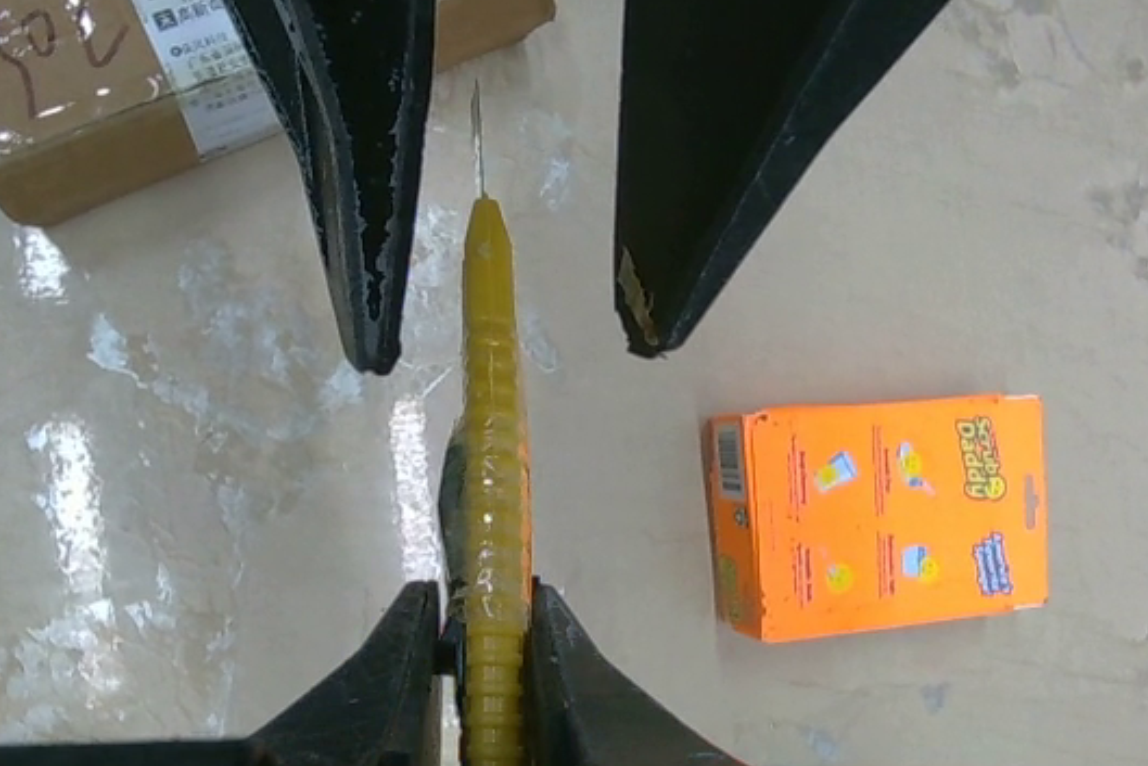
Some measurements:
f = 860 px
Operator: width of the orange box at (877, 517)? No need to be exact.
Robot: Maybe 10 cm.
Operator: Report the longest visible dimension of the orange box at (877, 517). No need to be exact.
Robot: Around 16 cm, longest side.
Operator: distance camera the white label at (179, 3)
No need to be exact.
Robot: Around 29 cm.
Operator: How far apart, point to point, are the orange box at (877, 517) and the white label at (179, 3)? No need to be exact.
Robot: Estimated: 35 cm.
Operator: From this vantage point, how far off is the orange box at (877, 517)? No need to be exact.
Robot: Approximately 39 cm.
